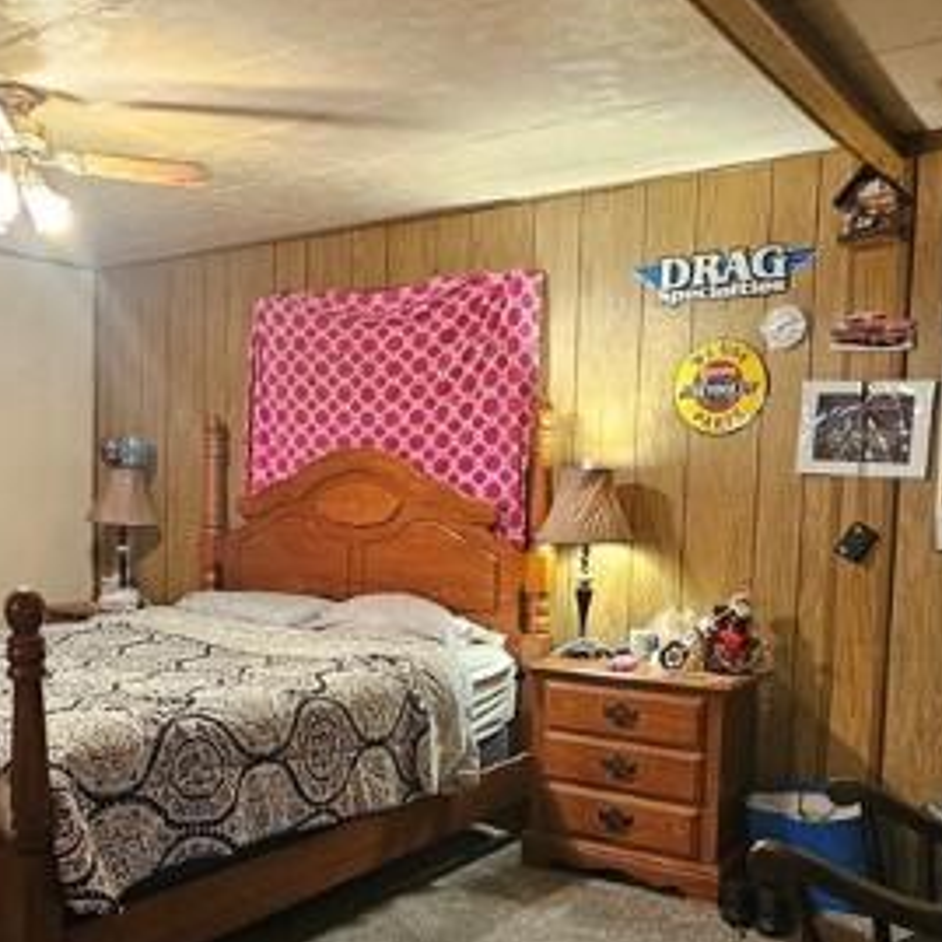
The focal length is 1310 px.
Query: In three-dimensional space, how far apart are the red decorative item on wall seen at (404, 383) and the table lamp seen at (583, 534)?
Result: About 3.0 feet
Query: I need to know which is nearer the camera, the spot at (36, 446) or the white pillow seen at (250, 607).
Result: The white pillow seen at (250, 607)
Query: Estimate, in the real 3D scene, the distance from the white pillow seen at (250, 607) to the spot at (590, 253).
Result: About 5.1 feet
